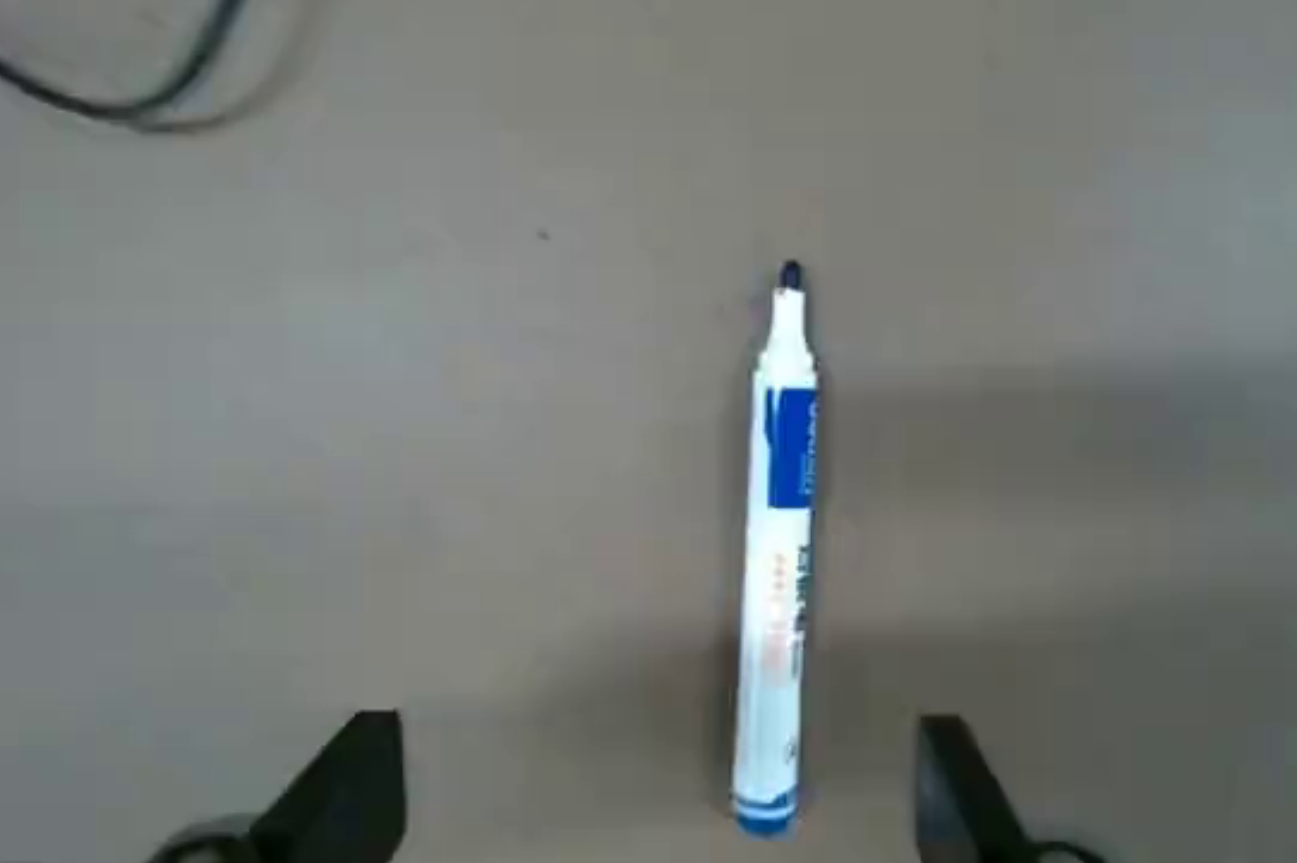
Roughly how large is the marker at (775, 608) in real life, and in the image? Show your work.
Physical size ≈ 13.7 cm
Edges: (764, 835), (793, 263)
Size in pixels = √((793 - 764)² + (835 - 263)²) = 573 px
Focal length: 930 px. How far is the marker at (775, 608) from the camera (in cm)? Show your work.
Distance = focal length × physical size / size in pixels = 930 × 13.7 / 573 = 22.2 cm
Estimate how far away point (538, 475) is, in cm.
23.2
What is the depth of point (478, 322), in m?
0.231
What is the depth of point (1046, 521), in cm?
22.4
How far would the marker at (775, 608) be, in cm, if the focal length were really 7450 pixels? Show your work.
Distance = focal length × physical size / size in pixels = 7450 × 13.7 / 573 = 178.1 cm
